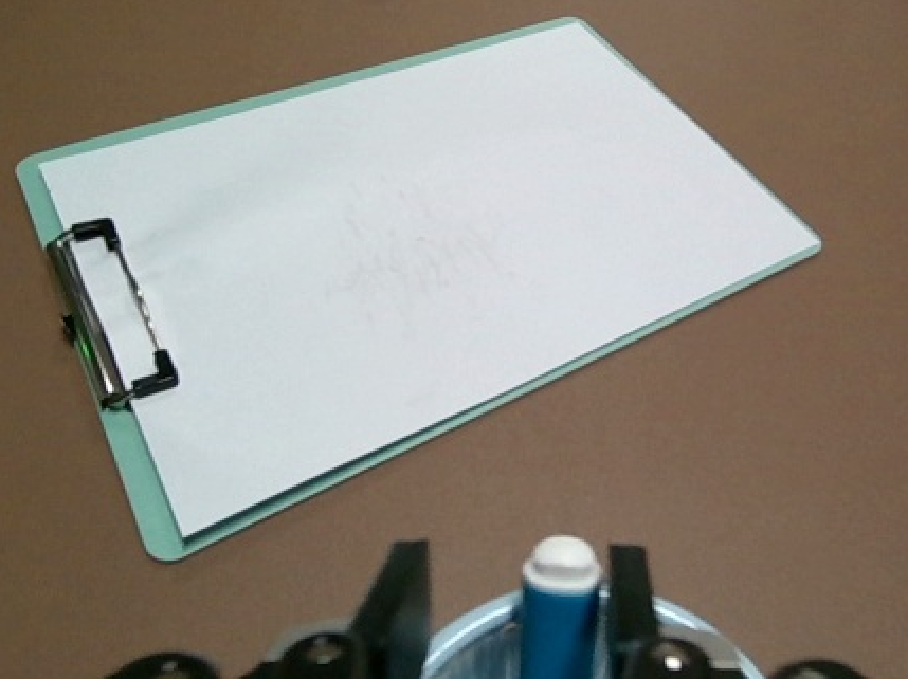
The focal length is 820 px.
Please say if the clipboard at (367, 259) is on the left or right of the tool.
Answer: left
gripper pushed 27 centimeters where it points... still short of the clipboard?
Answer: No
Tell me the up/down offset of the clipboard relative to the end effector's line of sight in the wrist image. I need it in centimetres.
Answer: up: 5.3
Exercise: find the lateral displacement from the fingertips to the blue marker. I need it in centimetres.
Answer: right: 0.8
